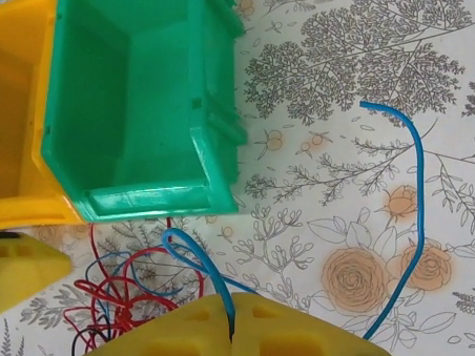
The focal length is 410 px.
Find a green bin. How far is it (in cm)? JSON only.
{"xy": [145, 133], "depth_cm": 33.6}
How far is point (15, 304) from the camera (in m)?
0.262
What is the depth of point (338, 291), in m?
0.252
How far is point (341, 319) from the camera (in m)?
0.248
